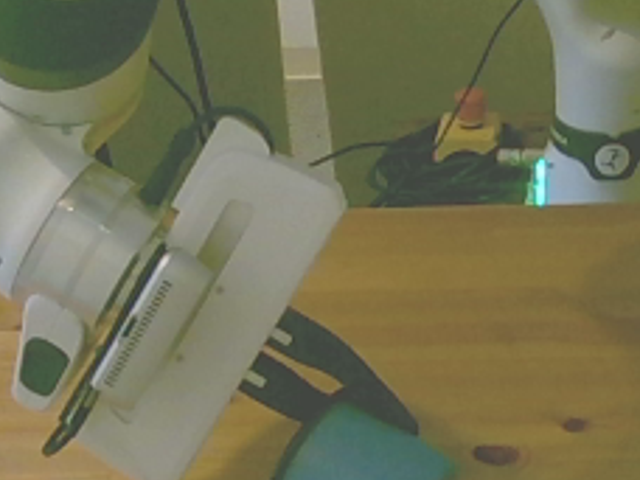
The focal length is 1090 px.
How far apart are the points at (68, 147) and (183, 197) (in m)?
0.071
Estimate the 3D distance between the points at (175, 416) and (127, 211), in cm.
11.7
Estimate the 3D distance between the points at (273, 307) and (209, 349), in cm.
4.2
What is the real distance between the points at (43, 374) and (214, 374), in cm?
8.8
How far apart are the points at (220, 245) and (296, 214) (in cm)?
4.4
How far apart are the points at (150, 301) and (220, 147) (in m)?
0.088
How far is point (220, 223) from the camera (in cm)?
57.1
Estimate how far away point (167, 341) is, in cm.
58.8
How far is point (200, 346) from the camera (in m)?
0.587
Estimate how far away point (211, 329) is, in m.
0.584
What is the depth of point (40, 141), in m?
0.566
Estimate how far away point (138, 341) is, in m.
0.588
